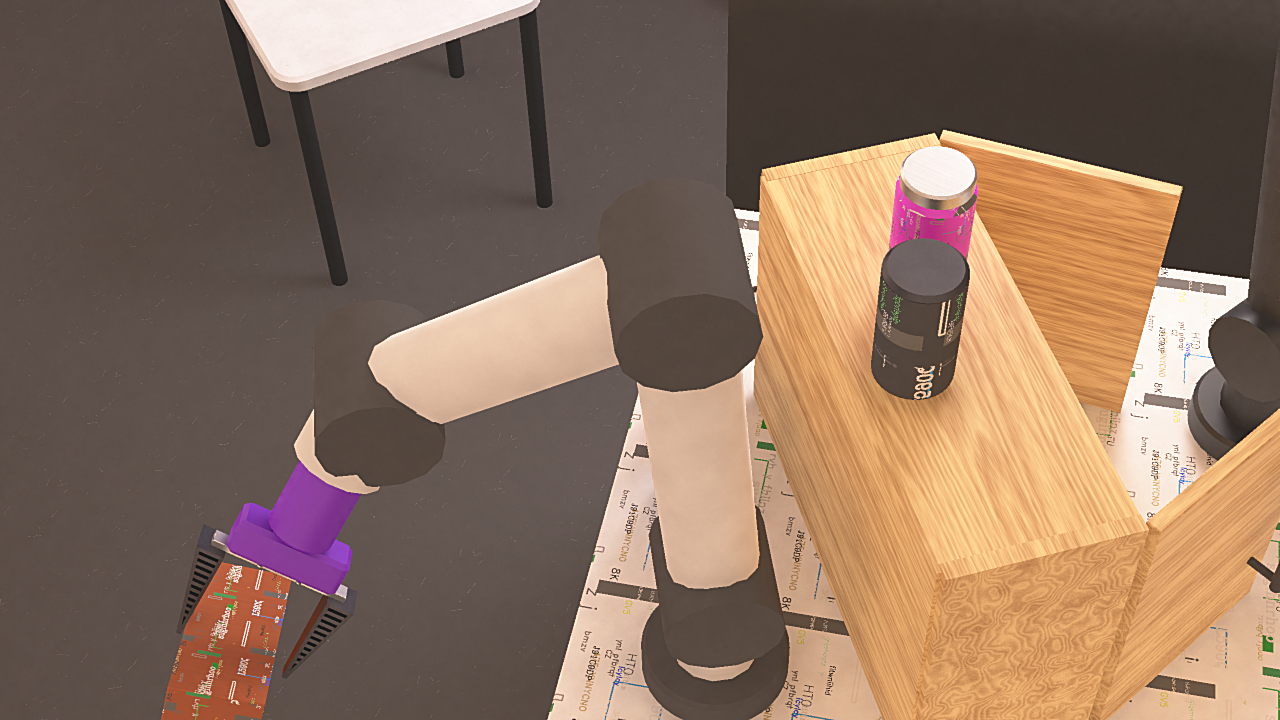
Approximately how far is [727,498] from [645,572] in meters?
0.334

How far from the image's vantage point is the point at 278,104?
342.7cm

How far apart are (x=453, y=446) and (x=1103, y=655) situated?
5.068 feet

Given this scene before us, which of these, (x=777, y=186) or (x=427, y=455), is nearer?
(x=427, y=455)

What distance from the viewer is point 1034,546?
1382 mm

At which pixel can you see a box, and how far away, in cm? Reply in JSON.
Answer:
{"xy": [228, 647], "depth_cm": 152.5}

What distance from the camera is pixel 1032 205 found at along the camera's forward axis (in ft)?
5.506

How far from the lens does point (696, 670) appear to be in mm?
1617

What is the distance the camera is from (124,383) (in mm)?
3012

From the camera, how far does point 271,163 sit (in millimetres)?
3328

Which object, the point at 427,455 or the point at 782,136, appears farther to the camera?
the point at 782,136

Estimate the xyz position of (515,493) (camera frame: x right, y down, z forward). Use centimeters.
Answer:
(-18.9, 20.3, 285.3)

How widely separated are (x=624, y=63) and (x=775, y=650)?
200.8cm

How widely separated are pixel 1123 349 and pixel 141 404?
5.717 ft

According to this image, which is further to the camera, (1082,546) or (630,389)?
(630,389)

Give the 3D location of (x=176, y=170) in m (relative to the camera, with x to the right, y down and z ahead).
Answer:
(-0.821, -0.336, 3.323)

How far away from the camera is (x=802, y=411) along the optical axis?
1676 mm

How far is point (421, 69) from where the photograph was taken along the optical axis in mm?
3478
